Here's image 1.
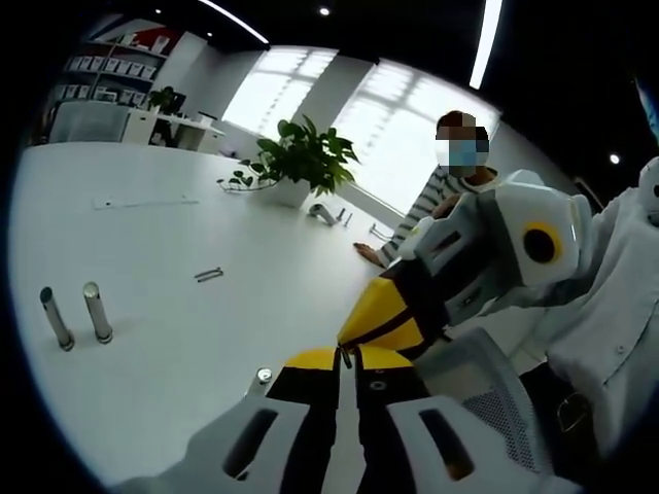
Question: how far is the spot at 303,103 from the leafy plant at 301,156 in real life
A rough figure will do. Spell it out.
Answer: Two hundred fifty-three centimetres

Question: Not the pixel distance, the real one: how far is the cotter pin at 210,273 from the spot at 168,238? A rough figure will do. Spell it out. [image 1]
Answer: Twelve centimetres

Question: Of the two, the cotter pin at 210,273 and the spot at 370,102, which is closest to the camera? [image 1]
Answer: The cotter pin at 210,273

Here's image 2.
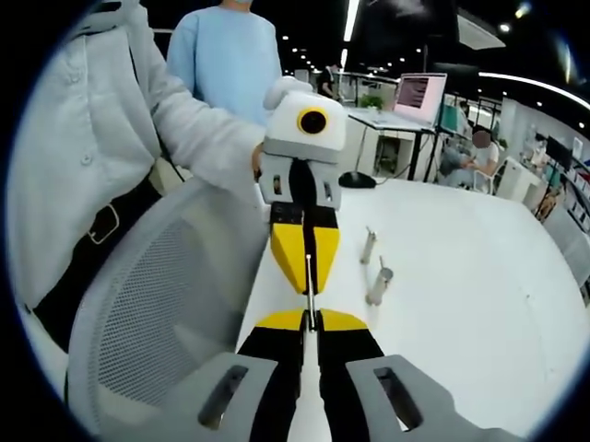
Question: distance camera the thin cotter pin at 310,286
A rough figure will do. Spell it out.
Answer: Twelve centimetres

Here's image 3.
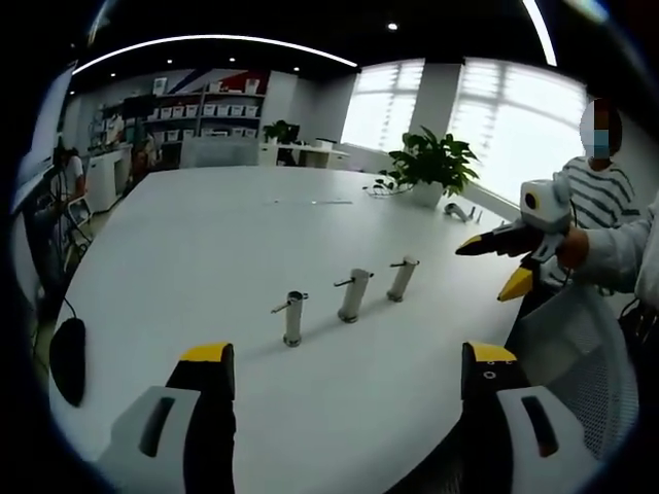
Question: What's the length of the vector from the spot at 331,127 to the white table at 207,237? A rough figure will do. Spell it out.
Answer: Four hundred eighty-four centimetres

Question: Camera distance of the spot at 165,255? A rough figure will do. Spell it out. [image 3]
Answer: Twenty-six centimetres

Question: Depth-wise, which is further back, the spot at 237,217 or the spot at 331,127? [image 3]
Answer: The spot at 331,127

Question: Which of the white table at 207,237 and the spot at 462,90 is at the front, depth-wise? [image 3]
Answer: The white table at 207,237

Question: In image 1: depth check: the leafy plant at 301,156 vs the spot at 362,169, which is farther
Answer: The spot at 362,169

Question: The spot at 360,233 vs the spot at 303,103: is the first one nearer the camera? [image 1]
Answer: Yes

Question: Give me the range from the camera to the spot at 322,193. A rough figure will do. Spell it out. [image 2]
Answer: Seventeen centimetres

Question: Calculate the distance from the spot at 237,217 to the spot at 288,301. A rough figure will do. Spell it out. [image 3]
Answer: Thirty-four centimetres

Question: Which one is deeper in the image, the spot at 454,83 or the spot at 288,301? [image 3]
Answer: The spot at 454,83

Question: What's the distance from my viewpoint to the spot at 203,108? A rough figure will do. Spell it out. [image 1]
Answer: Three hundred twenty-one centimetres

